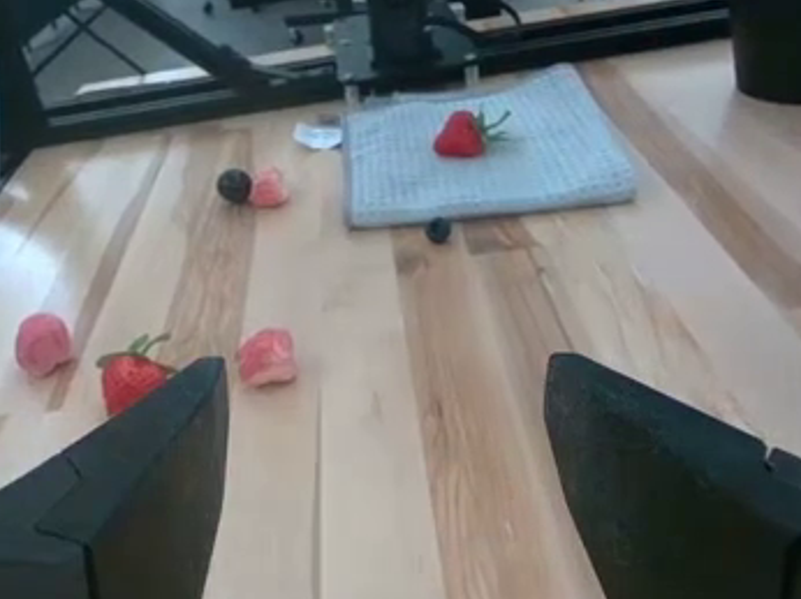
Sideways, where's the small red strawberry @ (133, 378) compared to the fingertips?
A: 9.6 cm right B: 9.6 cm left
-> B
Check whether the dark berry @ (234, 183) lies right of the TCP.
A: No B: Yes
-> A
If the end effector travels 55 cm straight along where it's pointed, does it stop short of the dark berry @ (234, 183)?
A: No B: Yes
-> A
